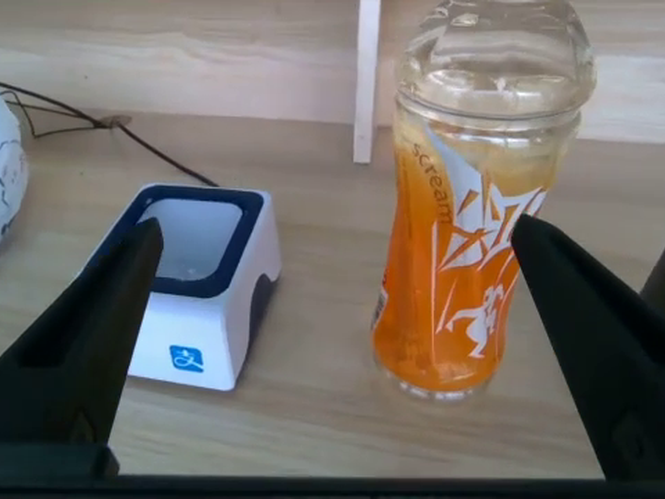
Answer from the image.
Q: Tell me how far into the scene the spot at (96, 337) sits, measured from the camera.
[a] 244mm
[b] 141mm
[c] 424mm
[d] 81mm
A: [d]
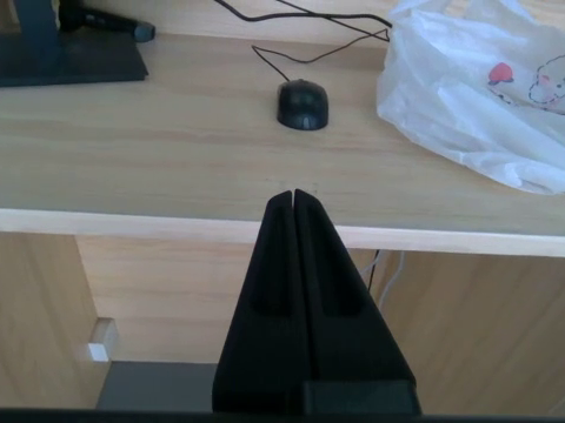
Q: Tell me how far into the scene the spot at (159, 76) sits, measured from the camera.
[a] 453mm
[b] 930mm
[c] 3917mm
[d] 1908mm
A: [a]
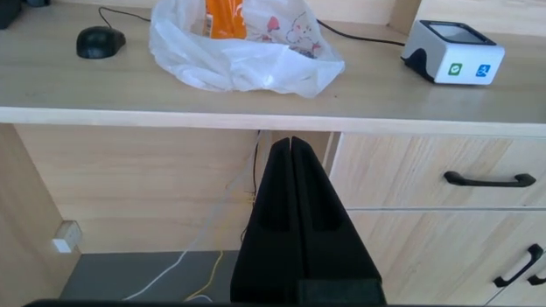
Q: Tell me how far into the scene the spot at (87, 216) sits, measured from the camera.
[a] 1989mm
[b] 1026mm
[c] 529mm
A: [b]
